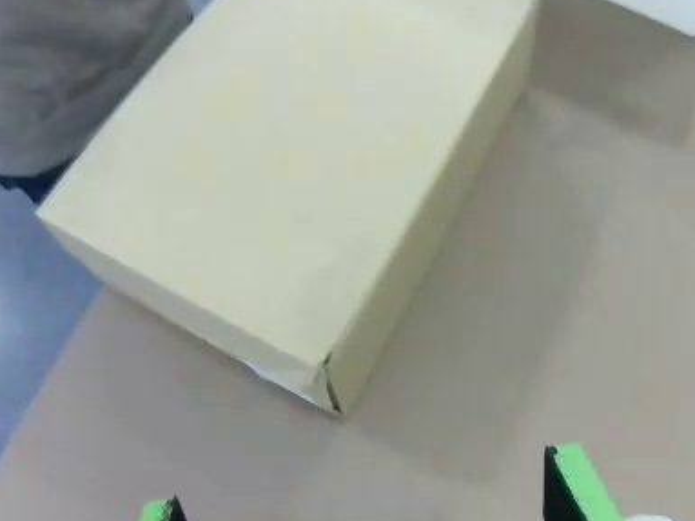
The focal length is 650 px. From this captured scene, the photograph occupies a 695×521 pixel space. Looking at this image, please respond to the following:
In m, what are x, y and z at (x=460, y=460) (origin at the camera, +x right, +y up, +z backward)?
(0.078, -0.135, -0.429)

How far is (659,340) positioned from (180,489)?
0.369 meters

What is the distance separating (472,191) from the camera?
52.4 centimetres

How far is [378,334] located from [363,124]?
13.7 cm

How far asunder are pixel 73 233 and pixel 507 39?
1.046ft

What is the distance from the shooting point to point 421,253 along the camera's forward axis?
1.460ft

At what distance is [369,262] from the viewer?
363 mm

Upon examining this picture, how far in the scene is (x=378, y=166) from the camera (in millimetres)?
393

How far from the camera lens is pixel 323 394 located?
38.2 centimetres

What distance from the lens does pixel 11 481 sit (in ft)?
1.436

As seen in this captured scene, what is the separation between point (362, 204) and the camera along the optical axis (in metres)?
0.380

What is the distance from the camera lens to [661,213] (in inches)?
19.86

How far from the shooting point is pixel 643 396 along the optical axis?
0.438 meters

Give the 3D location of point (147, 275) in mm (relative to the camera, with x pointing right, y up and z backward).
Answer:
(-116, -8, -370)

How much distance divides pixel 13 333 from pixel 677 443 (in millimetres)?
1505

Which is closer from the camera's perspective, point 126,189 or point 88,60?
point 126,189

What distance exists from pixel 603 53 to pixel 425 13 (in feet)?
0.777

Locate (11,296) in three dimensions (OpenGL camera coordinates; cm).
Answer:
(-85.7, -8.3, -152.5)

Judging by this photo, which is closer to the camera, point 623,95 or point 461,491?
point 461,491

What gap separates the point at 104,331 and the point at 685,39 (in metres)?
0.620

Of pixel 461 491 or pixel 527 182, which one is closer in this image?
pixel 461 491
